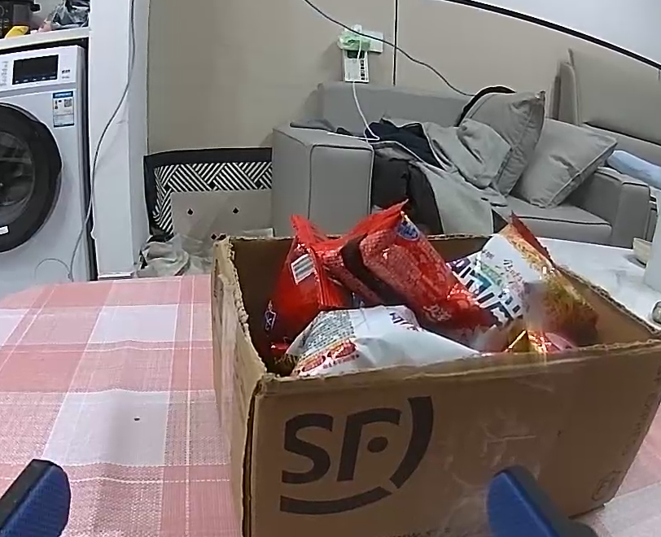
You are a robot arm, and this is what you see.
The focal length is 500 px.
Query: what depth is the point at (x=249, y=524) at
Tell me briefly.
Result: That's 0.6 ft.
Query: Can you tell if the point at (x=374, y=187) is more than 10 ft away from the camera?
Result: No.
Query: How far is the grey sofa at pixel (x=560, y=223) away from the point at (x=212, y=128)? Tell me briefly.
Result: Straight line: 4.7 ft.
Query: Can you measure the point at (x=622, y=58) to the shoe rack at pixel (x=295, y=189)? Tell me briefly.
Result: I can't find the shoe rack in this picture.
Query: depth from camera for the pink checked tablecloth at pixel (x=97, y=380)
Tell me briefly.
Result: 1.1 ft or so.
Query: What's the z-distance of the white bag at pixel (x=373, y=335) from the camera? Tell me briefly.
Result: Depth: 0.6 ft.
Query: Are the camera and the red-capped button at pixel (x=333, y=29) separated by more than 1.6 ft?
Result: This image doesn't seem to have a red-capped button in it.
